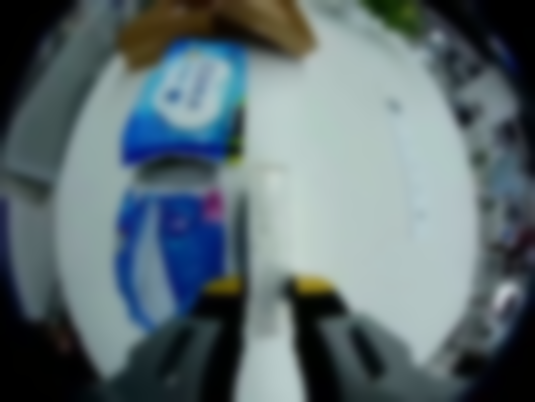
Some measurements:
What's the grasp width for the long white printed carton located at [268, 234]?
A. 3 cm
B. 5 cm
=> A
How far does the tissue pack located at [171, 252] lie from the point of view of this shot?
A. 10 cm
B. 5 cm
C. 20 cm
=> A
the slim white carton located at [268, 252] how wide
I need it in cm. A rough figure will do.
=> 3 cm.
